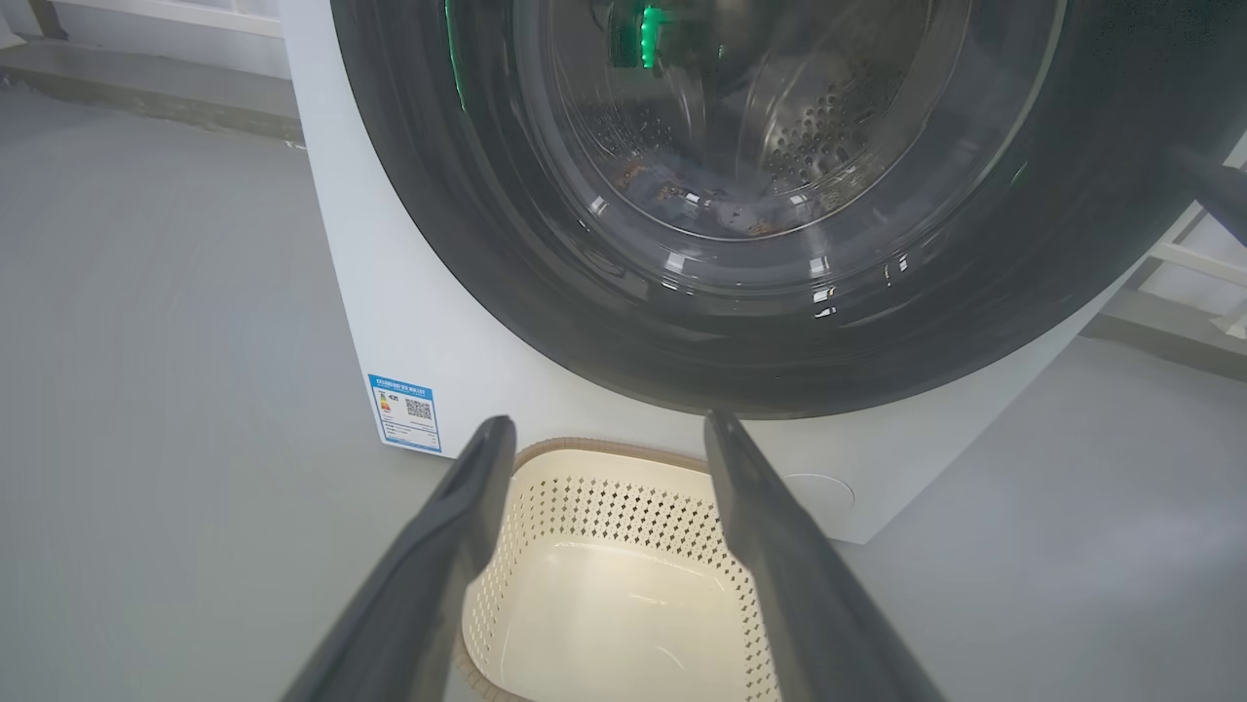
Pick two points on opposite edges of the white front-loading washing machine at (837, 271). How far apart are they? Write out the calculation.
Real span ≈ 51.4 cm
Opposite edges: (336, 271), (1126, 271)
Span in pixels = 1126 - 336 = 790 px
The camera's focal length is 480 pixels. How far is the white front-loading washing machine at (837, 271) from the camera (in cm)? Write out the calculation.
Distance from the camera = focal length · real span / span in pixels = 480 · 51.4 / 790 = 31.2 cm
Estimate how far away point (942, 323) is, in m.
0.299
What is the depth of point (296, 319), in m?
0.617
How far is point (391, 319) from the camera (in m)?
0.398
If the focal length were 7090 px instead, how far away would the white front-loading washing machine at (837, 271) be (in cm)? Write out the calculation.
Distance from the camera = focal length · real span / span in pixels = 7090 · 51.4 / 790 = 461.3 cm
